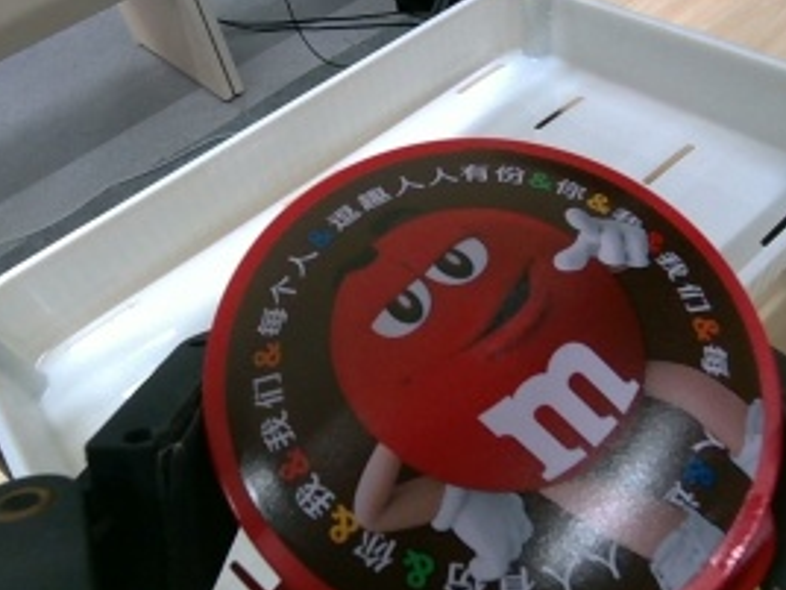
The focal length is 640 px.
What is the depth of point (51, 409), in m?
0.26
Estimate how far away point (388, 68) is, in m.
0.33
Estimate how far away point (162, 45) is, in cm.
181.5
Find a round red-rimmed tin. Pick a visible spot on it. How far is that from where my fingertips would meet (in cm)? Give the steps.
Where the fingertips would meet: at (468, 359), depth ≈ 11.4 cm
Round red-rimmed tin: at (403, 339), depth ≈ 8.0 cm
Forward = object depth − fingertip depth = 8.0 − 11.4 = -3.4 cm
Right of the fingertips ≈ -1.1 cm
Down from the fingertips ≈ -0.5 cm
Straight-line distance = √(forward² + right² + down²) = √((-3.4)² + (-1.1)² + (-0.5)²) = 3.6 cm
